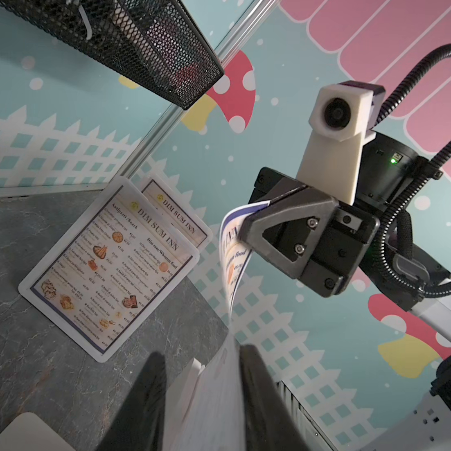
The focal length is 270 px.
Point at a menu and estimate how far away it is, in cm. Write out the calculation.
Pixel: (125, 258)
Edge pixels: (64, 320), (161, 215)
Apparent span = sqrt((161 - 64)^2 + (320 - 215)^2) = 143 px
Real span ≈ 20.7 cm
Distance from the camera = focal length * real span / apparent span = 270 * 20.7 / 143 = 39.1 cm
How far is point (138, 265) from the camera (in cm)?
40.9
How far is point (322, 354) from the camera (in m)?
0.74
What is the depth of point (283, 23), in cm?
68.8
